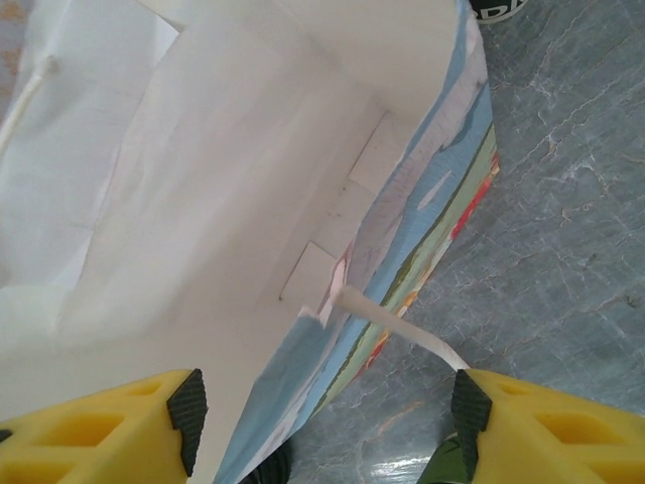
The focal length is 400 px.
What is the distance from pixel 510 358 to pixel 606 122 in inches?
7.46

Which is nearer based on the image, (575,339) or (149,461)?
(149,461)

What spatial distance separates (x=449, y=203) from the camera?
19.4 centimetres

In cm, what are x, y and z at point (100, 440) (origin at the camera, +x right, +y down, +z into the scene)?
(-4.1, 3.7, 7.1)

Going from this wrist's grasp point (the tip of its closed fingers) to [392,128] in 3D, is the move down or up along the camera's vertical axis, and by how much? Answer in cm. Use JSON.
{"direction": "up", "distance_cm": 12.9}

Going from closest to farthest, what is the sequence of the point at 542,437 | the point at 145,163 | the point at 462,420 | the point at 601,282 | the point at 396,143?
the point at 542,437 < the point at 462,420 < the point at 145,163 < the point at 601,282 < the point at 396,143

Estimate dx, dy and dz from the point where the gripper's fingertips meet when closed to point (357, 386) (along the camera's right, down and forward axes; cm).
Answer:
(2.8, 10.2, 27.1)

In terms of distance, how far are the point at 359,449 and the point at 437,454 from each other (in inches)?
3.32

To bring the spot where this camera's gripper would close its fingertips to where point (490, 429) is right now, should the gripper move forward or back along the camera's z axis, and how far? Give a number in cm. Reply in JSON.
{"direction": "back", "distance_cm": 2.0}

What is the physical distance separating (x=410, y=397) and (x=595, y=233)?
19.7 cm

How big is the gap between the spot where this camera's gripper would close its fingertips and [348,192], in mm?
253

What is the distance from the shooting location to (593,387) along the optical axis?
0.29m

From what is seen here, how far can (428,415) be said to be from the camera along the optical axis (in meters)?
0.34

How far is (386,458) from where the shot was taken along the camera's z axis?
353 mm

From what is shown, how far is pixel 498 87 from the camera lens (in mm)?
312

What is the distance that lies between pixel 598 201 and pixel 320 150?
0.20 meters

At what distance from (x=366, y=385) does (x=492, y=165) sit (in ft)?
0.72

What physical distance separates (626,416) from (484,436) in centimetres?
2.4

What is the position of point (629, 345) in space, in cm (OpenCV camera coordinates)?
(21.5, 7.6, 27.8)

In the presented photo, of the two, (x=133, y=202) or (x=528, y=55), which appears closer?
(x=133, y=202)

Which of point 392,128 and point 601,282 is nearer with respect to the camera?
point 601,282

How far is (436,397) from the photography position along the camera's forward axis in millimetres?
334

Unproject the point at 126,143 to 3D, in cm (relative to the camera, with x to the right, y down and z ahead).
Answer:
(-8.9, -4.2, 17.4)

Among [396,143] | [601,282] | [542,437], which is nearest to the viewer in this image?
[542,437]

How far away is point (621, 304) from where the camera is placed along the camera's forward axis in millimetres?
279

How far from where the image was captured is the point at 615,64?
0.28m

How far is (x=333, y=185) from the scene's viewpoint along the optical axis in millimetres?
316
